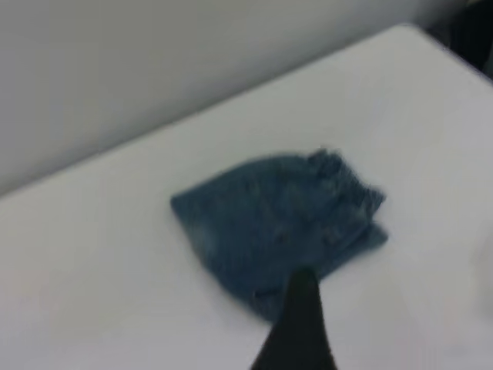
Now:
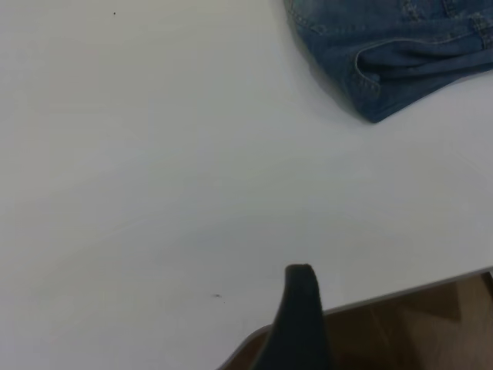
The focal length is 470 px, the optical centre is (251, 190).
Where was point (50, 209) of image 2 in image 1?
out of view
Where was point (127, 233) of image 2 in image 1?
out of view
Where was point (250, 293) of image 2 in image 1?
out of view
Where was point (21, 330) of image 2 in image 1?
out of view
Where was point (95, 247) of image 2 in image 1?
out of view
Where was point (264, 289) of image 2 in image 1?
out of view
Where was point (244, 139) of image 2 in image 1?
out of view
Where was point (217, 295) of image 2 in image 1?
out of view
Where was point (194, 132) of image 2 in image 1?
out of view
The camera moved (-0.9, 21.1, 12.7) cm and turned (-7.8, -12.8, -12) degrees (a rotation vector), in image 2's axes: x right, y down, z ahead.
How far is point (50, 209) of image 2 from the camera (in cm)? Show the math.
In image 1: out of view, so can't triangulate
Depth ≈ 44.5 cm
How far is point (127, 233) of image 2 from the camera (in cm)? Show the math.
In image 1: out of view, so can't triangulate
Depth ≈ 42.9 cm
